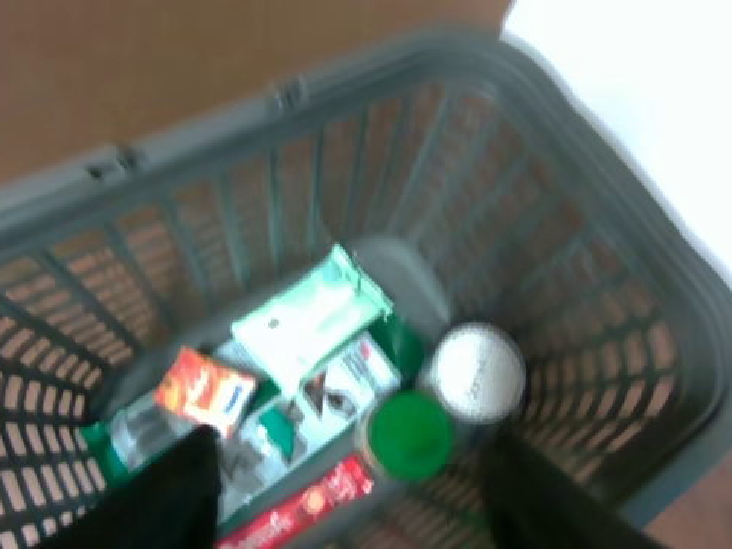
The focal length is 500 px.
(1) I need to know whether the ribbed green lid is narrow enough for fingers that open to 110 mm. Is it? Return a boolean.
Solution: True
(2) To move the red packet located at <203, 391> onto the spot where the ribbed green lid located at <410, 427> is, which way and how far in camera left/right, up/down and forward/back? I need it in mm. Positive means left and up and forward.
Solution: [-174, -21, -31]
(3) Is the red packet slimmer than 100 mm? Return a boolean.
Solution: True
